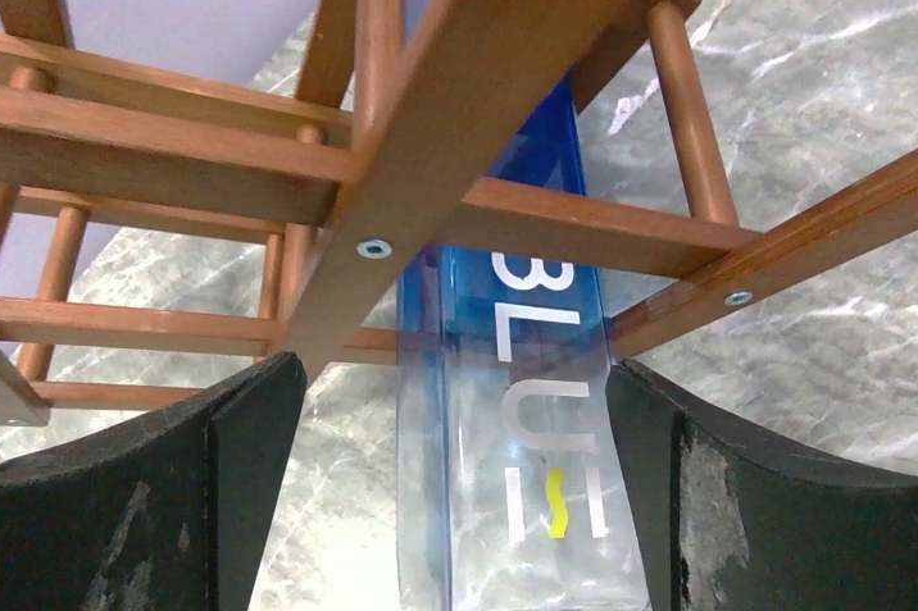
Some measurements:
### From the tips of the fingers, how far is it to the wine rack at (436, 137)?
Looks like 73 millimeters.

### Tell me the sideways distance I'd have to cover to line up with the wine bottle at (526, 406).
That's 20 millimeters right.

